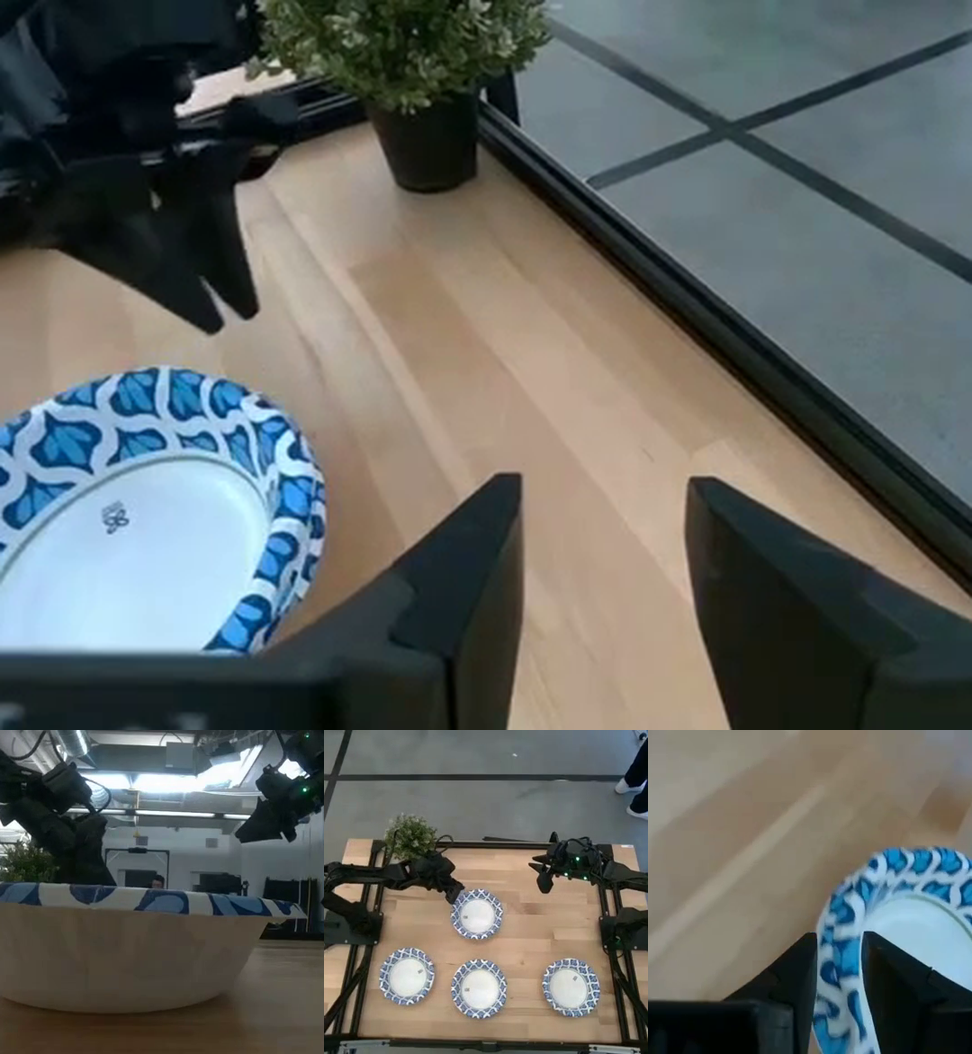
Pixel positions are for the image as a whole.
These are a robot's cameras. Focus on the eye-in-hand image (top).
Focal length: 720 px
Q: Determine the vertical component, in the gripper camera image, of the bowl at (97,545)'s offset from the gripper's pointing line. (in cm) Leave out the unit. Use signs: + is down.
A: 12.5
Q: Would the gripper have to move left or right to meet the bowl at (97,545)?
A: left
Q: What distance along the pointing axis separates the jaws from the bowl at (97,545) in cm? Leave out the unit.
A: 19.1
